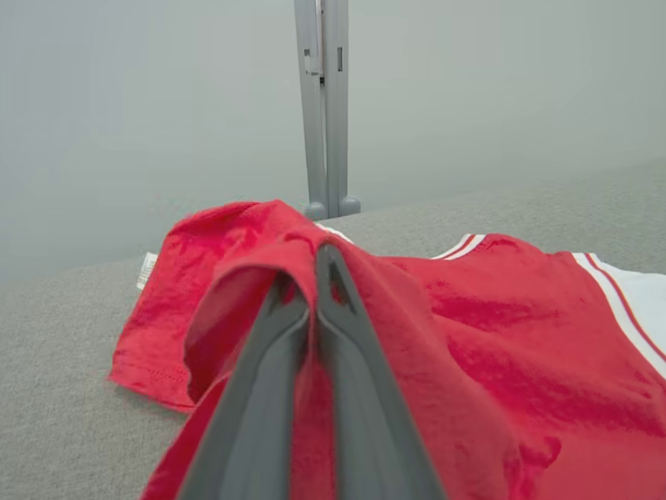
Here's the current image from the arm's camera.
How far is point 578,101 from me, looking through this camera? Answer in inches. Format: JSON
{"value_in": 30.2}
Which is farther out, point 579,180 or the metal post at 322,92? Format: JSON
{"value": "metal post at 322,92"}
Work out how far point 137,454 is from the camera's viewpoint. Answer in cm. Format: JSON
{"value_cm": 19.9}
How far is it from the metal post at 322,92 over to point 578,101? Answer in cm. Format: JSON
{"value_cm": 51.2}
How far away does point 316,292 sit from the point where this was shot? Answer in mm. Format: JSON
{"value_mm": 85}
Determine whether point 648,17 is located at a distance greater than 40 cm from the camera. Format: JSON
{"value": true}
